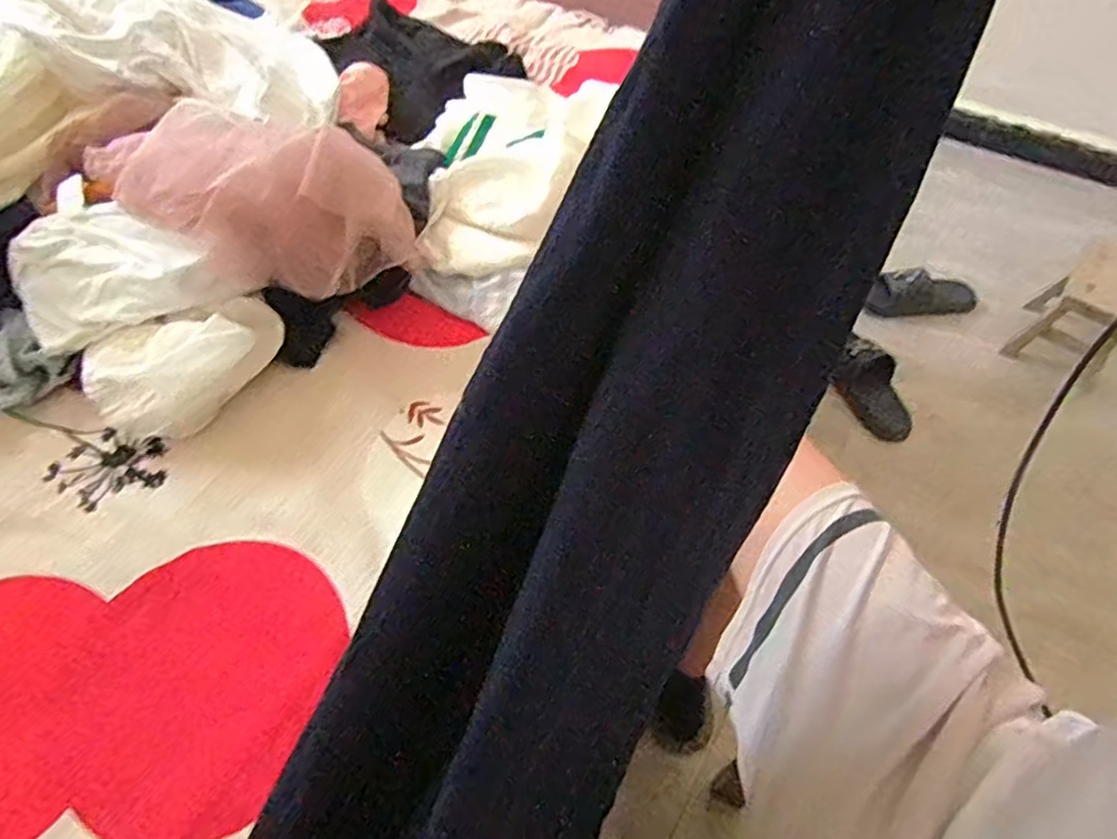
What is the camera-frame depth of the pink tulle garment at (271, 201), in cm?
68.9
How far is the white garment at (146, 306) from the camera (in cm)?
65.8
